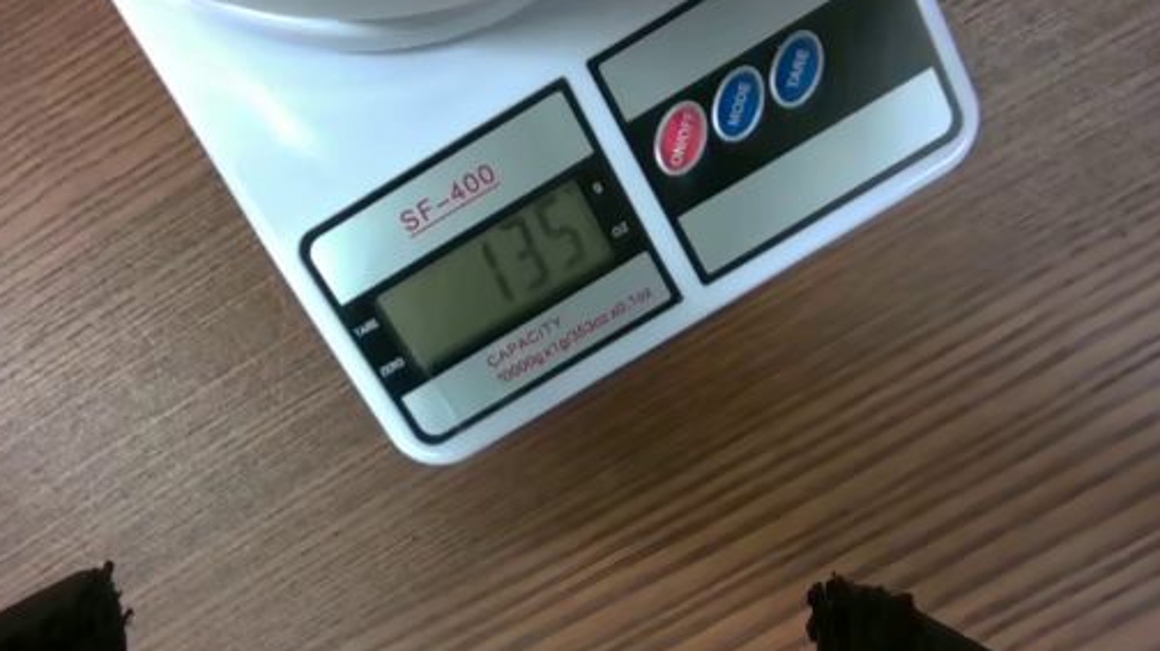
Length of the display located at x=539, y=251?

2.0in.

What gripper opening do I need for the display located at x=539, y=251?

0.8in.

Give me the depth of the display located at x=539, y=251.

6.4in.

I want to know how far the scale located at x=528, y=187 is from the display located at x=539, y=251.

0.6in.

